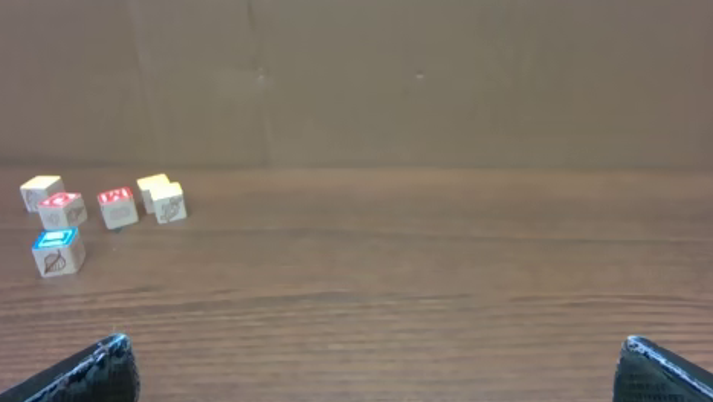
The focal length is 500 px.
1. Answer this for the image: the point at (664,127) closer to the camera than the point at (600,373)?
no
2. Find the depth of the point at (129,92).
628 mm
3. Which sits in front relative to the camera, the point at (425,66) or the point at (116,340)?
the point at (116,340)
